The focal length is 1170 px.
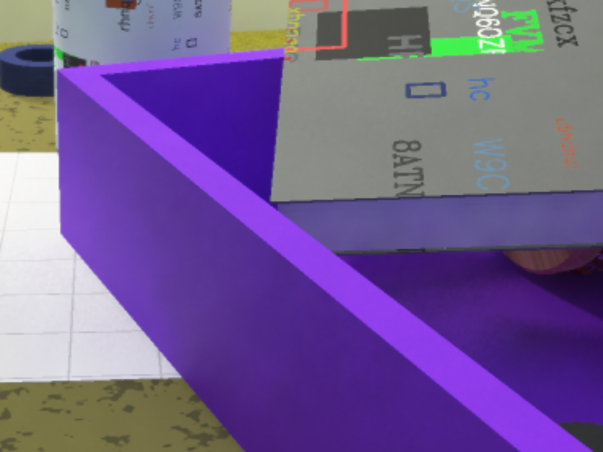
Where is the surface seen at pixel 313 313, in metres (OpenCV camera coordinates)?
(0.003, 0.023, 0.313)

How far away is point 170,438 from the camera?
1.220 feet

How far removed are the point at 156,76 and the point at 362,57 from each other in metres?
0.096

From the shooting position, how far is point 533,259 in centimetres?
47.9

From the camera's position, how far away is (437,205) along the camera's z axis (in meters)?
0.381

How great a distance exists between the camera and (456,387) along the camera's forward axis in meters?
0.264

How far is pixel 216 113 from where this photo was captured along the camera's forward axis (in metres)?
0.512

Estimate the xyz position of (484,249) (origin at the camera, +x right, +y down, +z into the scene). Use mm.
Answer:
(61, 8, 390)

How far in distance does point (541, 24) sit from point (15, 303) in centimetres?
23.1

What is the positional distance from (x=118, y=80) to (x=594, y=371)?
22.1 cm

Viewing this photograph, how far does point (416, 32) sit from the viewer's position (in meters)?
0.456

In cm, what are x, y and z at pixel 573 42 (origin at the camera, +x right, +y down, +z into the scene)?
(10.2, -6.9, 44.2)

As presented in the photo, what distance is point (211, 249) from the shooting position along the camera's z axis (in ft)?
1.203

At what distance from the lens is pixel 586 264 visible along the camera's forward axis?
1.562 feet

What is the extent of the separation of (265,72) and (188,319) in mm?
160

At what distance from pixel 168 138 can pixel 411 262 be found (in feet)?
0.448

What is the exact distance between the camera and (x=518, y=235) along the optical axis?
388mm
